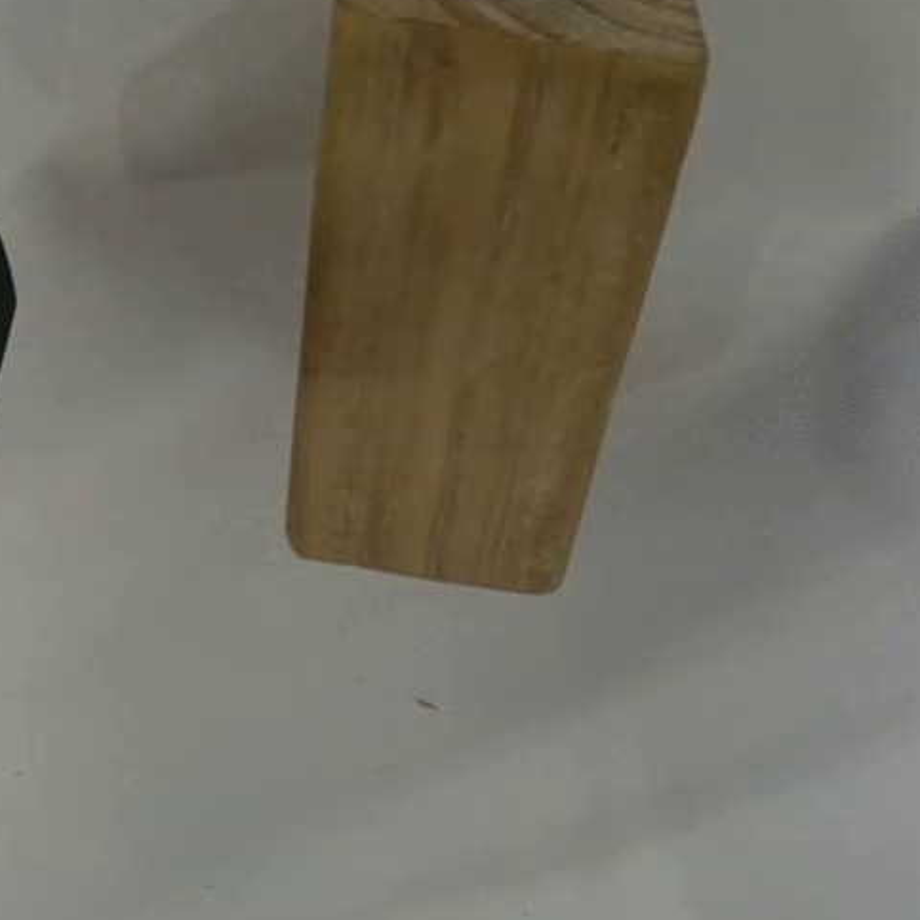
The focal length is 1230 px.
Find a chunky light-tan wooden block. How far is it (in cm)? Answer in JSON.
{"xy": [490, 269], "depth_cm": 10.4}
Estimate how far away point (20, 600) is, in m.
0.178
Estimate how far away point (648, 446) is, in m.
0.152
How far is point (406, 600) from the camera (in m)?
0.171
